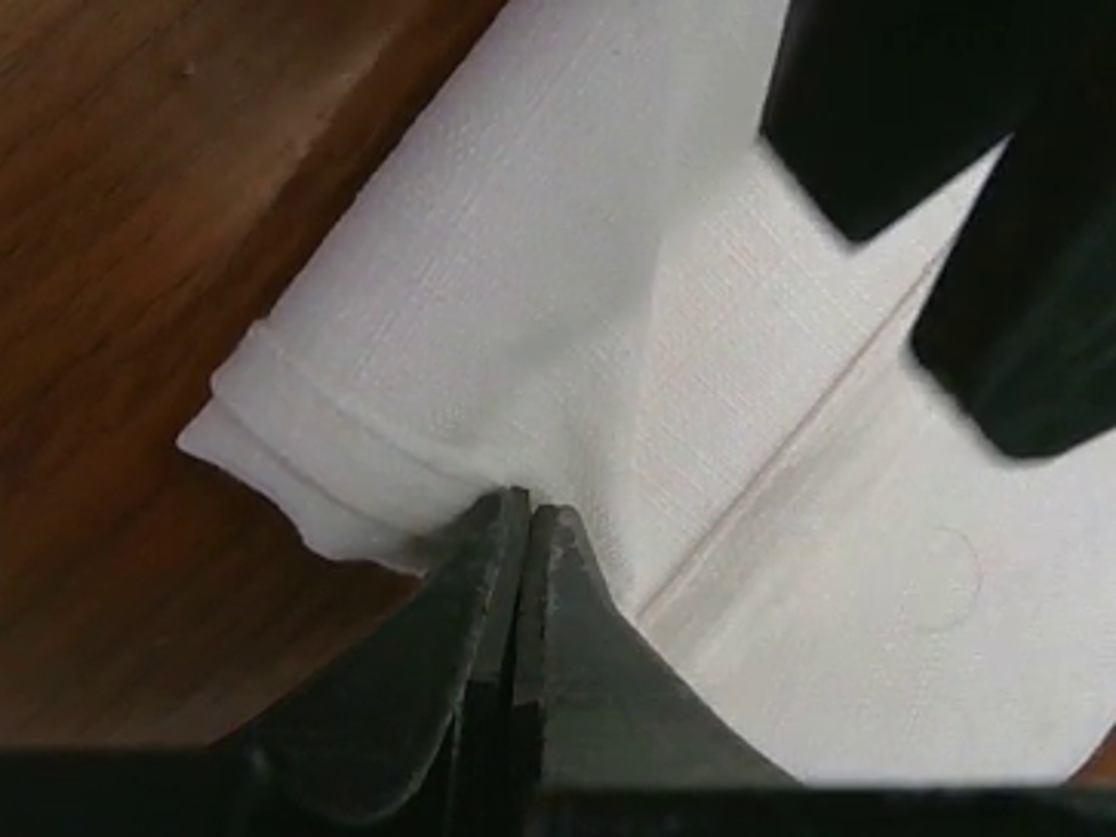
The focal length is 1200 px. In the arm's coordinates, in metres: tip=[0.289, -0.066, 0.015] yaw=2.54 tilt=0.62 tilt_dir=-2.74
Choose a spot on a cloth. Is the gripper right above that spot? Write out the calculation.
Cloth: at (579, 296)
Going straight down, the gripper lands at: (506, 497)
Offset right in the image ≈ 0.007 m
Offset up in the image ≈ 0.029 m
Image right, in the arm's axes = (cos(yaw), sin(yaw)) = (cos(2.54), sin(2.54)) = (-0.824, 0.566)
Image up, in the arm's axes = (-sin(yaw), cos(yaw)) = (-0.566, -0.824)
Move = offset right · image right + offset up · image up = 0.007 · (-0.824, 0.566) + 0.029 · (-0.566, -0.824) = (-0.022, -0.020) m
Goal = tip + move = (0.289, -0.066) + (-0.022, -0.020) = (0.267, -0.086) m
Distance to move = √((-0.022)² + (-0.020)²) = 0.030 m
Lined up (within 0.02 m)? 0.030 ≥ 0.02, so no
